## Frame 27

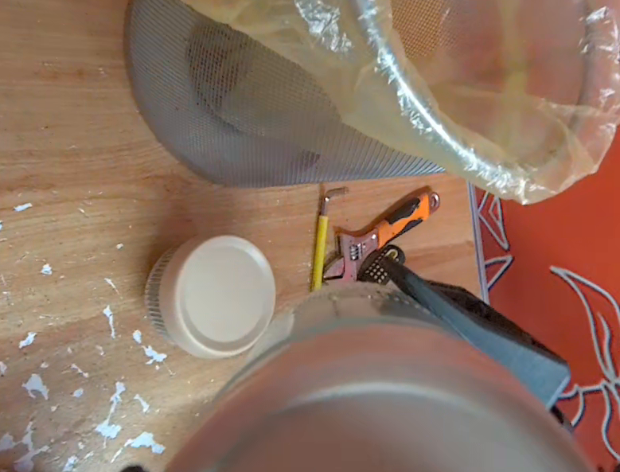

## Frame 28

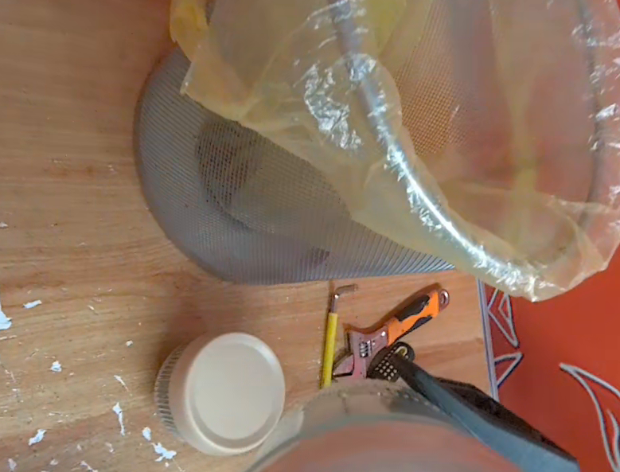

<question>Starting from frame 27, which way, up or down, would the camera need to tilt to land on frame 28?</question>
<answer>up</answer>
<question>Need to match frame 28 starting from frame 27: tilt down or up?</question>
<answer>up</answer>
